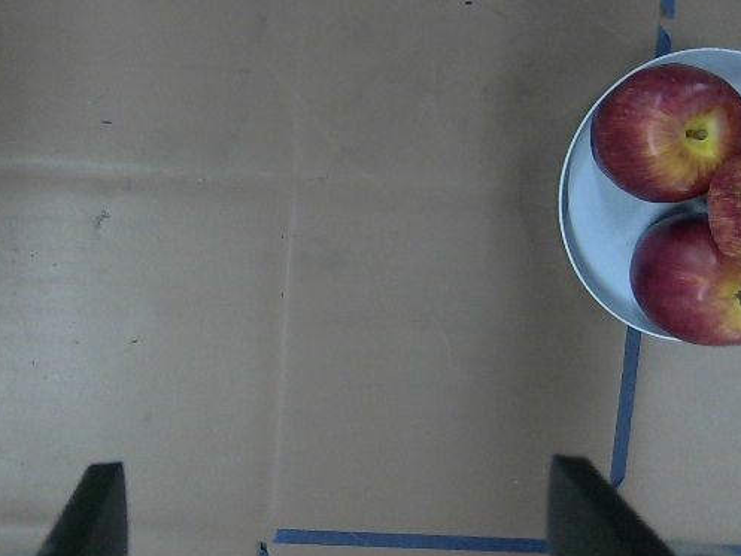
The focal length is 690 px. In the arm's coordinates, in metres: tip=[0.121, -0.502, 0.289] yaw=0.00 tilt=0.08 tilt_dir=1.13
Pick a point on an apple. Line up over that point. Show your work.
Apple: at (674, 121)
Going straight down, the gripper lands at: (290, 305)
Gap right in the picture ≈ 0.204 m
Gap up in the picture ≈ 0.104 m
Picture right, in the arm's axes = (cos(yaw), sin(yaw)) = (cos(0.00), sin(0.00)) = (1.000, 0.000)
Picture up, in the arm's axes = (-sin(yaw), cos(yaw)) = (0.000, 1.000)
Move = gap right × picture right + gap up × picture up = 0.204 × (1.000, 0.000) + 0.104 × (0.000, 1.000) = (0.204, 0.104) m
New position = tip + move = (0.121, -0.502) + (0.204, 0.104) = (0.325, -0.398) m
Distance to move = √(0.204² + 0.104²) = 0.229 m
Already lined up (within 0.02 m)? 0.229 ≥ 0.02, so no
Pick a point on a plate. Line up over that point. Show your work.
Plate: at (604, 219)
Going straight down, the gripper lands at: (290, 305)
Gap right in the picture ≈ 0.199 m
Gap up in the picture ≈ 0.051 m
Picture right, in the arm's axes = (cos(yaw), sin(yaw)) = (cos(0.00), sin(0.00)) = (1.000, 0.000)
Picture up, in the arm's axes = (-sin(yaw), cos(yaw)) = (0.000, 1.000)
Move = gap right × picture right + gap up × picture up = 0.199 × (1.000, 0.000) + 0.051 × (0.000, 1.000) = (0.199, 0.051) m
New position = tip + move = (0.121, -0.502) + (0.199, 0.051) = (0.320, -0.451) m
Distance to move = √(0.199² + 0.051²) = 0.205 m
Already lined up (within 0.02 m)? 0.205 ≥ 0.02, so no
